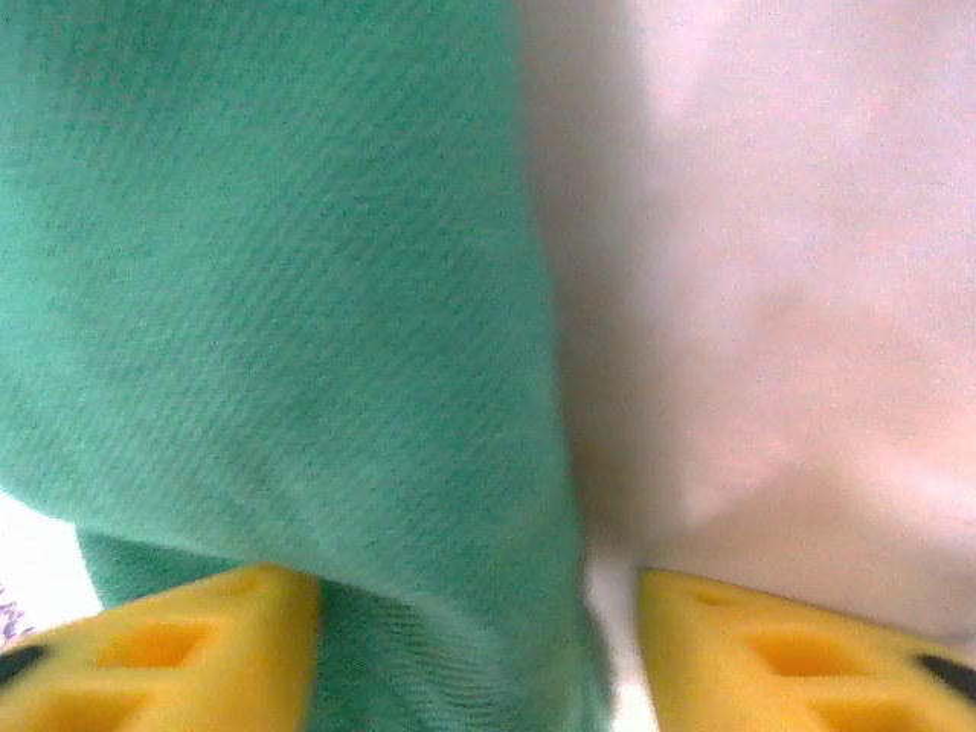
Q1. sideways offset the green cloth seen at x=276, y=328 vs gripper
A1. Left: 22 millimetres.

Q2. From where this photo was taken, how far away is the green cloth?
A2. 62 millimetres.

Q3. Work out whether, in its camera frame, the gripper shifts up or down to point straight at the green cloth.
A3. Up.

